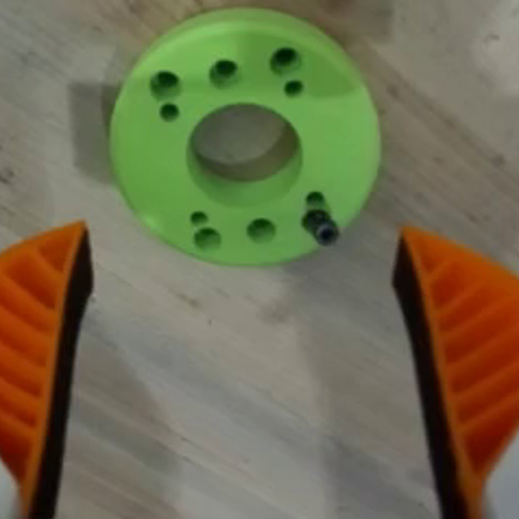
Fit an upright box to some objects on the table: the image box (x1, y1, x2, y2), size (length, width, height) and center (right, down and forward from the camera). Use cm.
green round disc: [109, 9, 379, 266], [8.5, 8.4, 2.0], [-0.5, -4.1, 26.2] cm

